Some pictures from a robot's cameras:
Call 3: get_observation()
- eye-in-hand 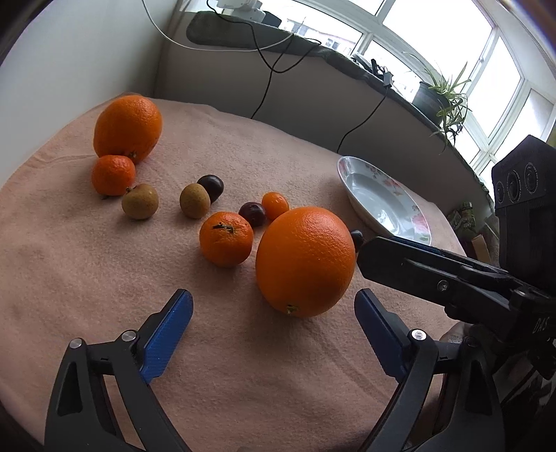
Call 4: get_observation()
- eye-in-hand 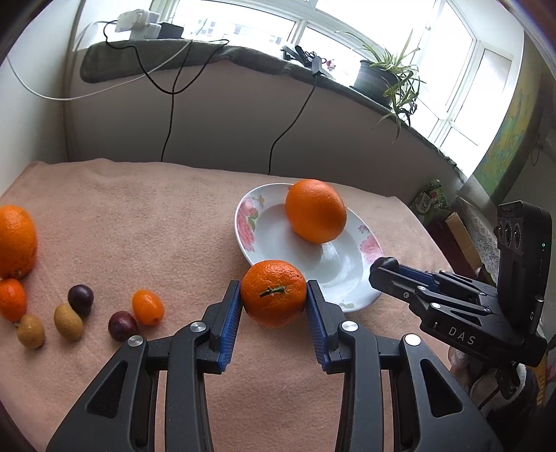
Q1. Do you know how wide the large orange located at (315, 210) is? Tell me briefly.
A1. I'd estimate 63 mm.

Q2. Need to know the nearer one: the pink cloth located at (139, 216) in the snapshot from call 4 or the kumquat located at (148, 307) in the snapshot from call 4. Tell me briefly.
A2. I'd say the kumquat.

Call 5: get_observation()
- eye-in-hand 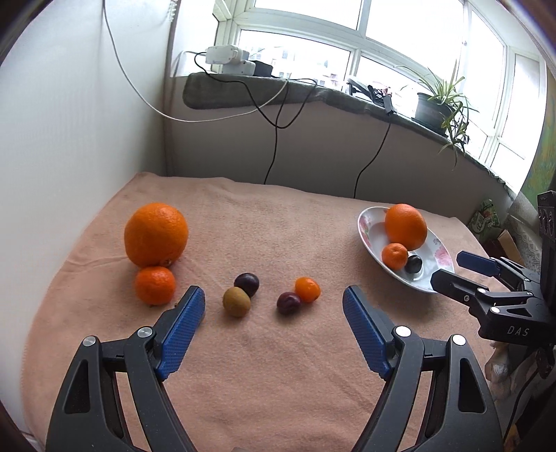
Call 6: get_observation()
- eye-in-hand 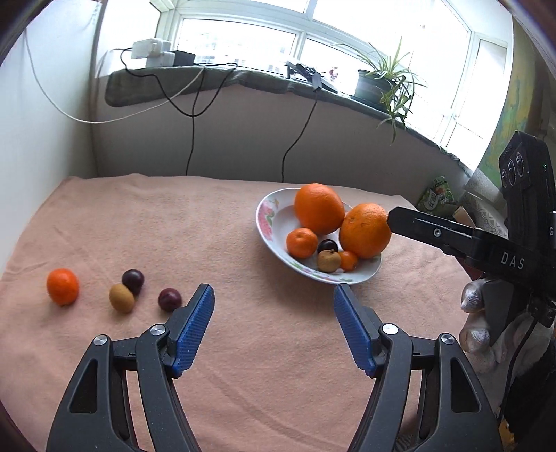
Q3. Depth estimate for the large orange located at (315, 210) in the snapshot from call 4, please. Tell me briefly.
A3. It's roughly 214 mm from the lens.

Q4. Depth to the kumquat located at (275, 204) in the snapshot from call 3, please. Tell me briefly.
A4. That's 189 mm.

